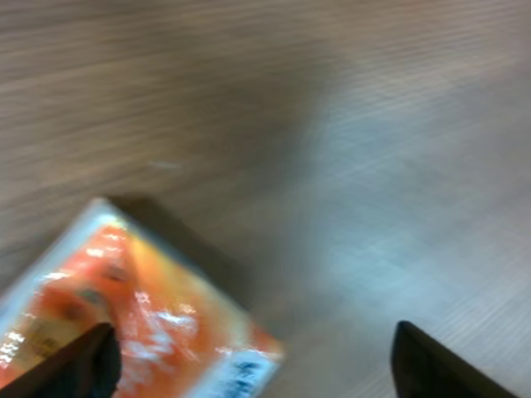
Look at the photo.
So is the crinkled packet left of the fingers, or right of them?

left

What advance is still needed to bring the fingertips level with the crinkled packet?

1.2 cm

